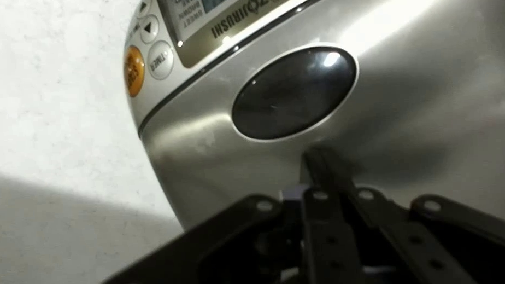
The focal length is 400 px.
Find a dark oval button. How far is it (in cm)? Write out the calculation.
Location: (297, 90)
Edges: (235, 125), (352, 59)
Size in the image = sqrt((352 - 235)^2 + (125 - 59)^2) = 134 px
Real size: about 5.8 cm
Distance from the camera = focal length * real size / size in the image = 400 * 5.8 / 134 = 17.3 cm
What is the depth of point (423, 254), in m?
0.092
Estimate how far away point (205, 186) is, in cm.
20.4
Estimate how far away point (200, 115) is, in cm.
19.1
